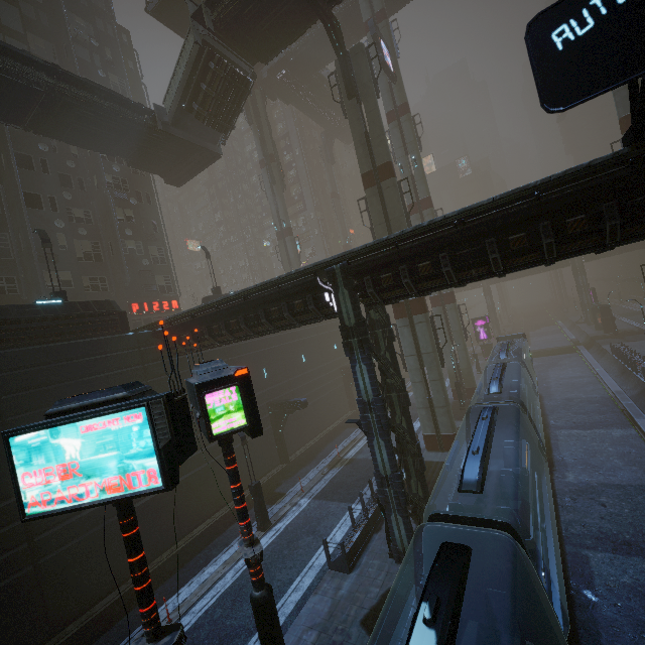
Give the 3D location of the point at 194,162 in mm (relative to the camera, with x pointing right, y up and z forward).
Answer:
(-10739, 13350, 26953)

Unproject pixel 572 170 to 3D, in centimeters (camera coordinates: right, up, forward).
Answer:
(589, 357, 758)

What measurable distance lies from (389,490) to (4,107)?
28.7 metres

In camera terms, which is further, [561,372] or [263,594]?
[561,372]

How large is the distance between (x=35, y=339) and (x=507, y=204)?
65.5 ft

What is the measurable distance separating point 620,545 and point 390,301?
42.6 ft

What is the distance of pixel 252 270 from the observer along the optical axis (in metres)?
65.1

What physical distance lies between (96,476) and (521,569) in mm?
8344

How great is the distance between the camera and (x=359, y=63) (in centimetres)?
2106

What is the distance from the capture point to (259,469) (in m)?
23.8

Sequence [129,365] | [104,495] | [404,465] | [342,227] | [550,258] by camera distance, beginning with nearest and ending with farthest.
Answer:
[104,495], [550,258], [404,465], [129,365], [342,227]

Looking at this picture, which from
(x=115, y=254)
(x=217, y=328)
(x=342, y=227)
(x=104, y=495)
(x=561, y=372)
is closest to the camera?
(x=104, y=495)

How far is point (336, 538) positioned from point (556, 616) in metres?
10.1

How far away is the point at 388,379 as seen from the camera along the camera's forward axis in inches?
584

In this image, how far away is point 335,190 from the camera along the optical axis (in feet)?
178

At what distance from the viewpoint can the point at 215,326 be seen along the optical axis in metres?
16.3

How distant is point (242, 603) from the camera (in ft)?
41.5

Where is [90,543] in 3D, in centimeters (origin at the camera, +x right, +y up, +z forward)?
(-1057, -1007, 1468)

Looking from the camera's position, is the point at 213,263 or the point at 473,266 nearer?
the point at 473,266

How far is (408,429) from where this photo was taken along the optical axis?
14.6 meters

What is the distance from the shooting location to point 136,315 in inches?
1177

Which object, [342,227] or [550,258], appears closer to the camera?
[550,258]

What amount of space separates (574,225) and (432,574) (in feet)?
29.0
